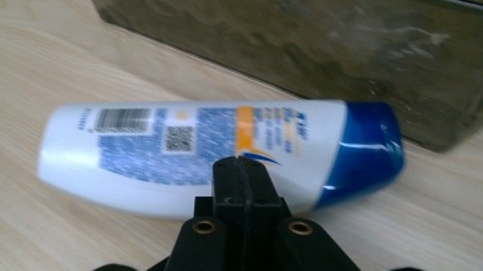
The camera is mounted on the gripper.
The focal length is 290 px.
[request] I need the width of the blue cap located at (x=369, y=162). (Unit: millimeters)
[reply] Approximately 28 millimeters
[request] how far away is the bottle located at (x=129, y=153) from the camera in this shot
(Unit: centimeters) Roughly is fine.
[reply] Approximately 13 centimeters
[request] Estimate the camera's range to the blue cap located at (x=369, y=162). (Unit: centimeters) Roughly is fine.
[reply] Approximately 12 centimeters
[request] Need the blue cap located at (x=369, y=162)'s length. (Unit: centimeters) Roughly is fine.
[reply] Approximately 4 centimeters
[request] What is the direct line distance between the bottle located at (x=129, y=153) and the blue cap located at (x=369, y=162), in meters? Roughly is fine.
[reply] Approximately 0.11 meters
